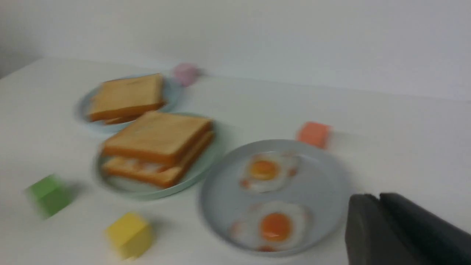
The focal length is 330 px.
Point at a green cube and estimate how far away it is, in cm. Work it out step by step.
Position in the image: (49, 194)
Opposite edges: (40, 180), (60, 210)
Apparent size = √((60 − 40)² + (210 − 180)²) = 36 px
Actual size ≈ 4.7 cm
Depth = focal length × actual size ÷ apparent size = 330 × 4.7 ÷ 36 = 43.1 cm
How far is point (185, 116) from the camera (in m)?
0.533
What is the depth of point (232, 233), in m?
0.387
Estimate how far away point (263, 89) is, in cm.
65.2
